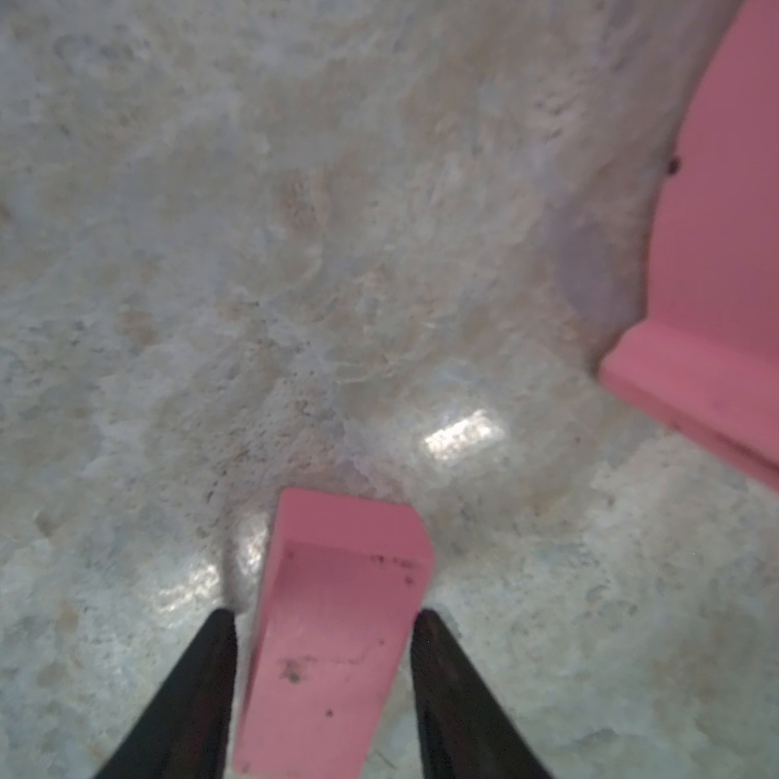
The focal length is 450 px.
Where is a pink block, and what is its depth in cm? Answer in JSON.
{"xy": [350, 553], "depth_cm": 7.7}
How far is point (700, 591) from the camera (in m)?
0.11
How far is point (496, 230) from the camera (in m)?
0.08
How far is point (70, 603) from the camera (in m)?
0.10
